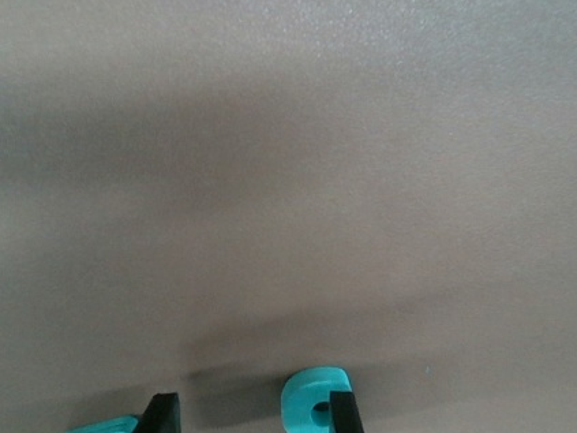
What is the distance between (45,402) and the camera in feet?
0.536

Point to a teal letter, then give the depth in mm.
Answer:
[314,403], 160 mm

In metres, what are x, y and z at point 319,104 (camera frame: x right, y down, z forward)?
(0.008, -0.030, 0.142)

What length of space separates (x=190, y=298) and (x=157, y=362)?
0.024 metres

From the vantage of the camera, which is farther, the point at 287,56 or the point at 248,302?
the point at 248,302

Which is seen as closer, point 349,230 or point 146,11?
point 146,11

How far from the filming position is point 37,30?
132 millimetres

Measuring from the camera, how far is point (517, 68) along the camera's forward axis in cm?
14.2

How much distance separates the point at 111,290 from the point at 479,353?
0.116m

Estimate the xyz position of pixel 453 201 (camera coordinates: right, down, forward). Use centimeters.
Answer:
(4.7, -0.4, 15.2)

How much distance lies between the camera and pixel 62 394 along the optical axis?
0.163m

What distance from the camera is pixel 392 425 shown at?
6.85 inches

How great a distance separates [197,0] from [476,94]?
0.078 meters

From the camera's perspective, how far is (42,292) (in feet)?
0.500

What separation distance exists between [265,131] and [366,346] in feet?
0.241

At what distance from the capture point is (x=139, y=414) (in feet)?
0.547

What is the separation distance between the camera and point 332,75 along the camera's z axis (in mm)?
140
